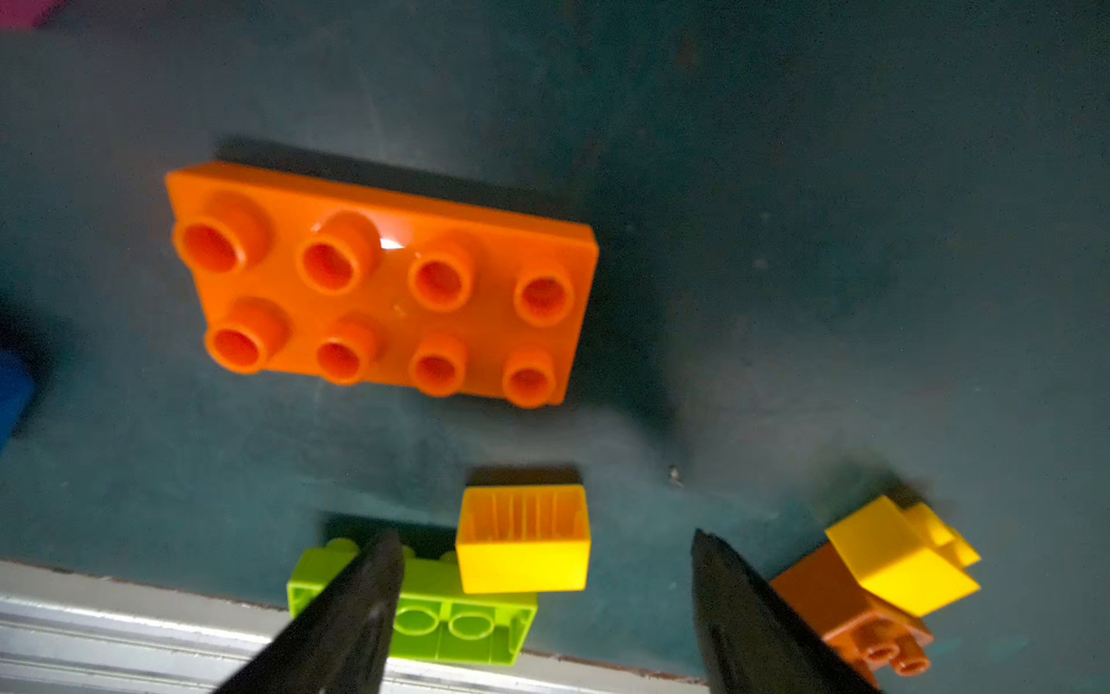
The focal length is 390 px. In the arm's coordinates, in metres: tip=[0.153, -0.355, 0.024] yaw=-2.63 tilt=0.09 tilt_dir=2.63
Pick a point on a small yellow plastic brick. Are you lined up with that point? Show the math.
Small yellow plastic brick: pixel (522, 543)
Spot straight below the gripper: (549, 556)
Error right in the picture ~ -0.006 m
Error up in the picture ~ 0.011 m
Picture right, in the arm's axes = (cos(yaw), sin(yaw)) = (cos(-2.63), sin(-2.63)) = (-0.872, -0.490)
Picture up, in the arm's axes = (-sin(yaw), cos(yaw)) = (0.490, -0.872)
Move = error right * picture right + error up * picture up = -0.006 * (-0.872, -0.490) + 0.011 * (0.490, -0.872) = (0.011, -0.007) m
Target = tip + move = (0.153, -0.355) + (0.011, -0.007) = (0.164, -0.362) m
Length of the move = sqrt(0.011**2 + (-0.007)**2) = 0.013 m
Lined up (within 0.02 m)? 0.013 < 0.02, so yes
